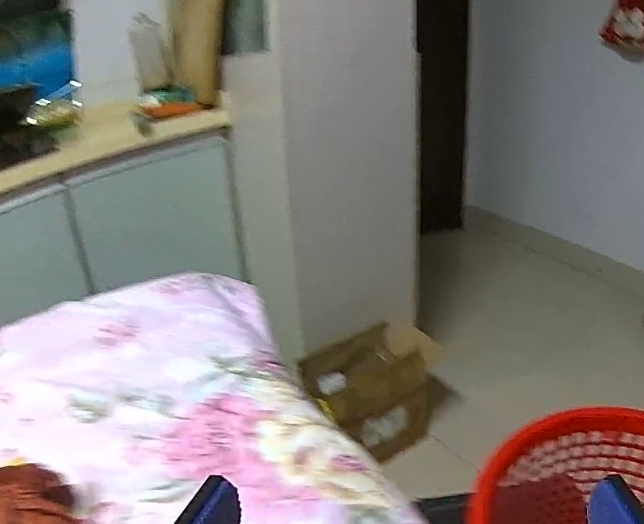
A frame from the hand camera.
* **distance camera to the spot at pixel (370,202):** 108 cm
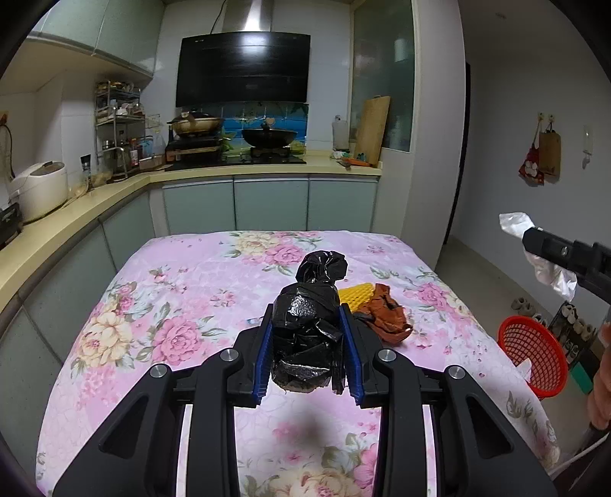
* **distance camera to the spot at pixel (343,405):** 21 cm
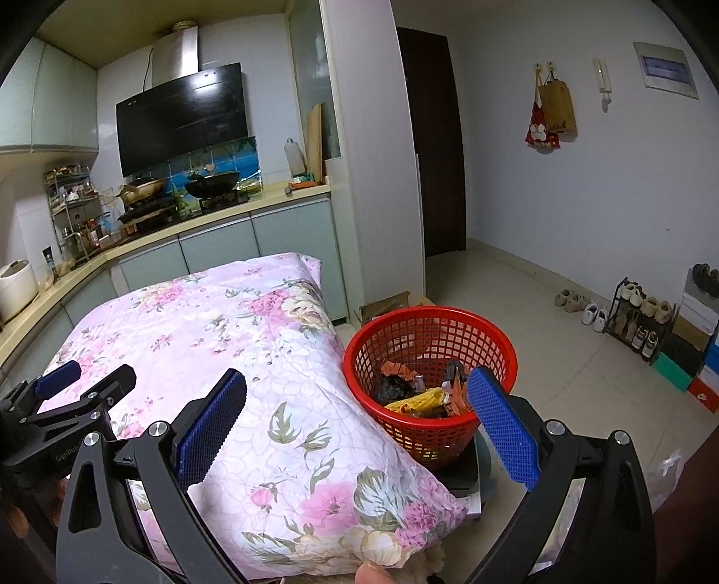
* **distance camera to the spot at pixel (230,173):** 121 cm
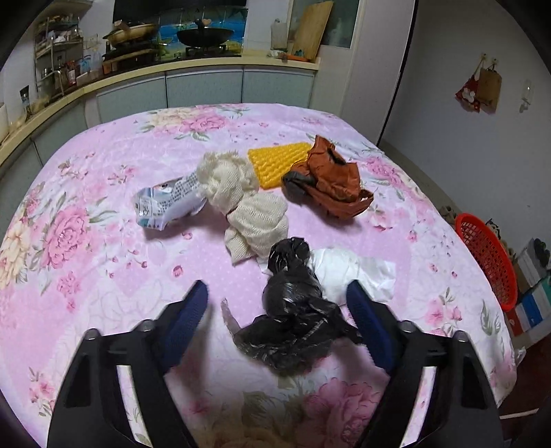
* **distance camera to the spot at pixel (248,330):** 10 cm
